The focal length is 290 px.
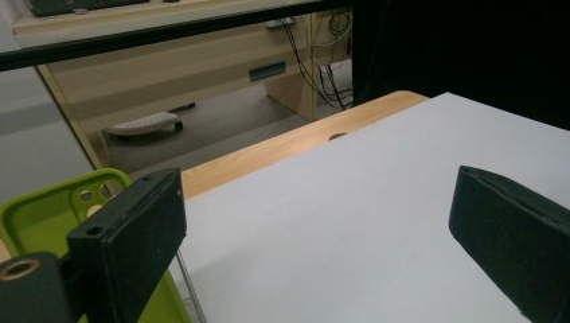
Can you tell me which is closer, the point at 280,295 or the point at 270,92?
the point at 280,295

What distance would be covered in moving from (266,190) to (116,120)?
116.3cm

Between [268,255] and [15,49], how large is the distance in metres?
1.192

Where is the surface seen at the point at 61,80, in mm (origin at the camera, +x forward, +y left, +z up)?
(1089, 848, 305)

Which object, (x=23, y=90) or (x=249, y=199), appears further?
(x=23, y=90)

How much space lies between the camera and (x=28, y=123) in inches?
42.11

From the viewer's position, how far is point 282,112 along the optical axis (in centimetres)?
197.1

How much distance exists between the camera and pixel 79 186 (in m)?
0.196

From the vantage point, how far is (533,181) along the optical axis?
13.81 inches

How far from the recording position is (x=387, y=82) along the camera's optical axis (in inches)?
59.51

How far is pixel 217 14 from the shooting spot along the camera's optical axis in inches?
47.92

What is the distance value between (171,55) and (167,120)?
0.605 metres

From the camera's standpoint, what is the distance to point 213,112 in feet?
6.681

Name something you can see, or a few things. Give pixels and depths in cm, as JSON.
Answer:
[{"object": "case", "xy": [46, 216], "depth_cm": 18.8}]

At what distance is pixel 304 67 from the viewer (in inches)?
64.12

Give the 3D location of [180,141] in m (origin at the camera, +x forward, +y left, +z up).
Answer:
(1.748, 0.632, 0.115)

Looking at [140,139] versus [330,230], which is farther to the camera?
[140,139]

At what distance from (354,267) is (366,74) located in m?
1.397
